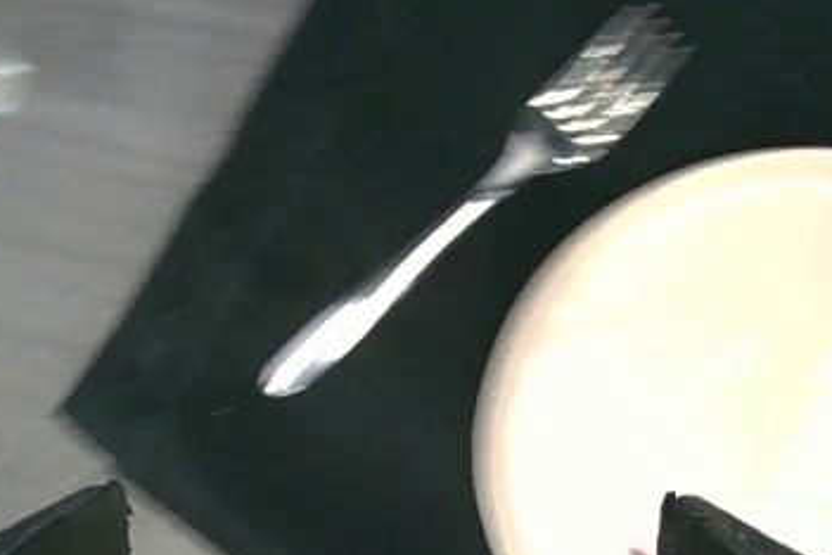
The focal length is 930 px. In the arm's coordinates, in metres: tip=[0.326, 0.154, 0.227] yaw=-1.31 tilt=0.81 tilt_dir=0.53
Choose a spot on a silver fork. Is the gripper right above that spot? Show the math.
Silver fork: at (598, 98)
Spot straight below the gripper: (543, 390)
Offset right in the picture ≈ 0.017 m
Offset up in the picture ≈ 0.102 m
Picture right, in the arm's axes = (cos(yaw), sin(yaw)) = (cos(-1.31), sin(-1.31)) = (0.258, -0.966)
Picture up, in the arm's axes = (-sin(yaw), cos(yaw)) = (0.966, 0.258)
Move = offset right * picture right + offset up * picture up = 0.017 * (0.258, -0.966) + 0.102 * (0.966, 0.258) = (0.103, 0.010) m
Target = tip + move = (0.326, 0.154) + (0.103, 0.010) = (0.429, 0.164) m
Distance to move = sqrt(0.103^2 + 0.010^2) = 0.103 m
Lined up (within 0.02 m)? 0.103 >= 0.02, so no
